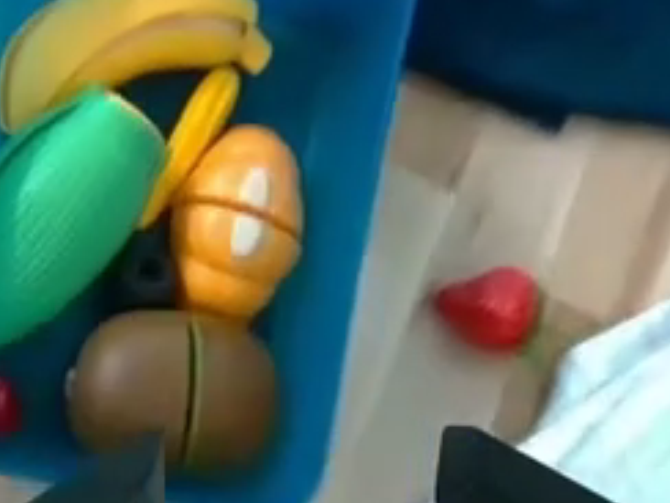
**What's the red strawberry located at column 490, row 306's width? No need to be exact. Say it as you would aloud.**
Three centimetres

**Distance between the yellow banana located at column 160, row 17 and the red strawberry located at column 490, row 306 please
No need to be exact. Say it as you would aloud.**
Fifteen centimetres

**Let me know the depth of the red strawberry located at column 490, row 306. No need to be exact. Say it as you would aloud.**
Thirty centimetres

